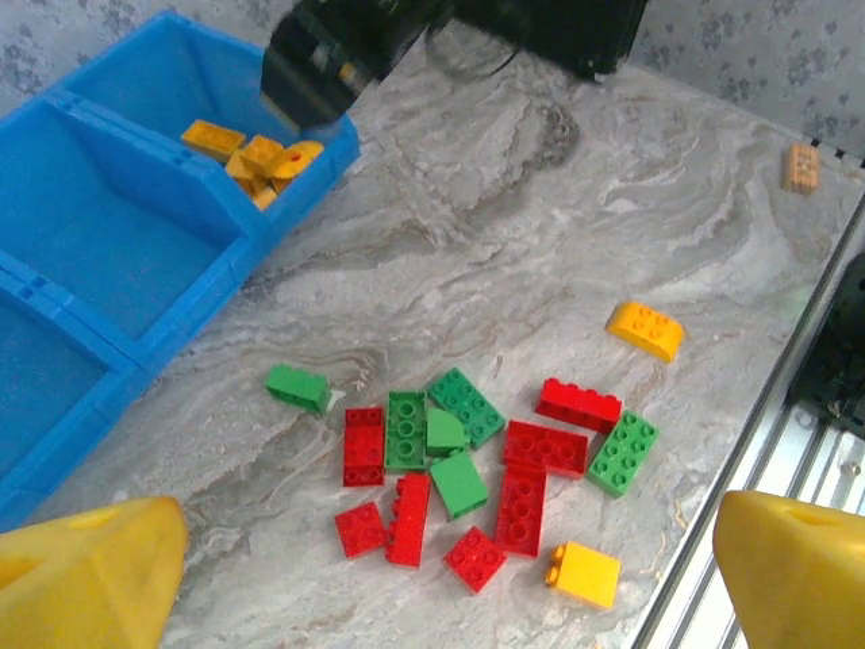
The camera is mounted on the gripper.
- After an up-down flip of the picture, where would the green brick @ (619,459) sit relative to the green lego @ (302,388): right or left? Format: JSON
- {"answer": "right"}
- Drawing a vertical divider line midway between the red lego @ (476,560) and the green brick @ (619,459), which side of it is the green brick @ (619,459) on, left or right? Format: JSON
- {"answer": "right"}
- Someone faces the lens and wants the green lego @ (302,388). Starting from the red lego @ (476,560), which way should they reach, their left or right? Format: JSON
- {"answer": "right"}
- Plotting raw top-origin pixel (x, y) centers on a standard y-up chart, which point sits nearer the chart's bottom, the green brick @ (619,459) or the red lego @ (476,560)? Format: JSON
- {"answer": "the green brick"}
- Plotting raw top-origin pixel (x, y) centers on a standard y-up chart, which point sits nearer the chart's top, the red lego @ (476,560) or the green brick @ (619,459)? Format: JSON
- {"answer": "the red lego"}
